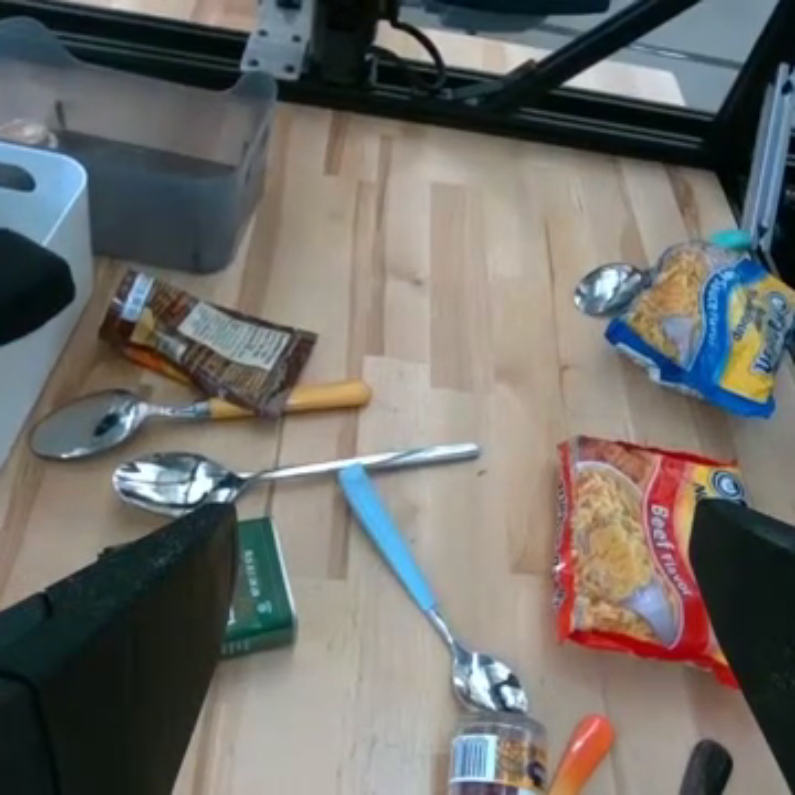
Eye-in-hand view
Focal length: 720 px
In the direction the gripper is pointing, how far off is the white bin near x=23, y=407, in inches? 10.4 in
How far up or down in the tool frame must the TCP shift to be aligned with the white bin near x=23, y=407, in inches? Down 3.1 in
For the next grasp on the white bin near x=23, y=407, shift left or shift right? Left
